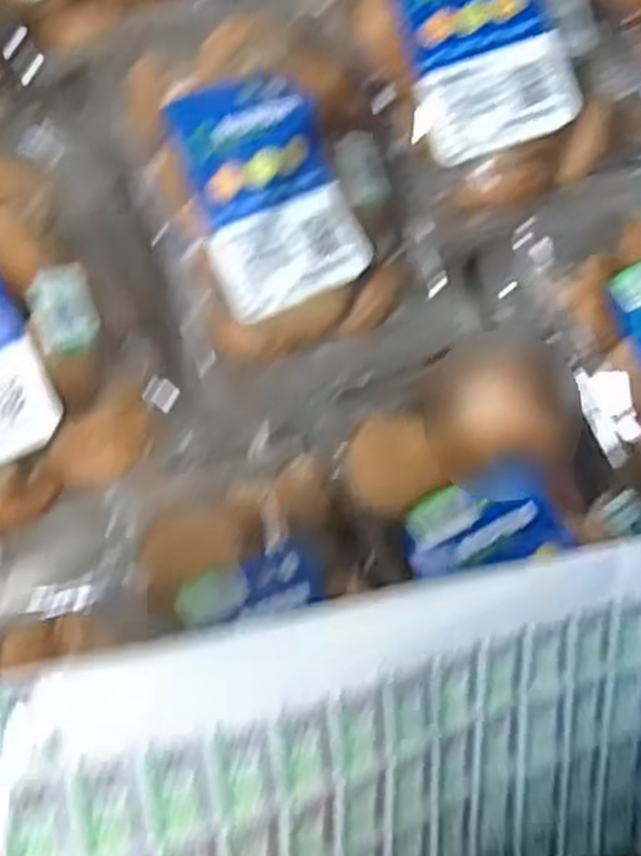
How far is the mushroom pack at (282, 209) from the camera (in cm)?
41.6
